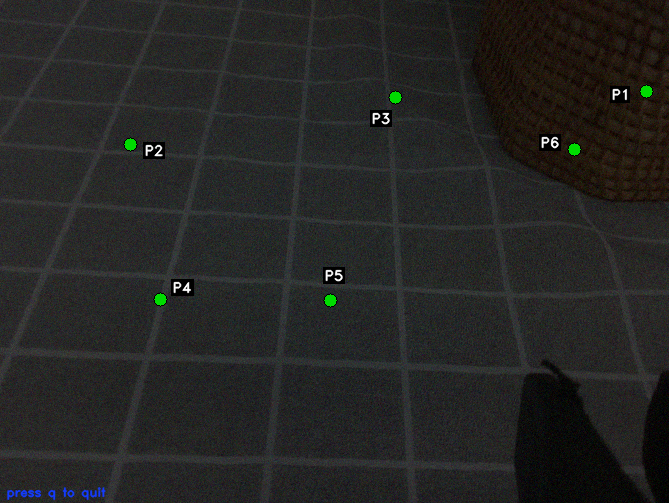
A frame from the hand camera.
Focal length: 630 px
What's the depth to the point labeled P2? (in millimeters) 321
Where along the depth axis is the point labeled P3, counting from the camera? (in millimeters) 368
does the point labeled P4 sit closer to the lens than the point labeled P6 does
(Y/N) Y
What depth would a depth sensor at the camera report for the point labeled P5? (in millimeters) 258
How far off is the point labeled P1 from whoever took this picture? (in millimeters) 277
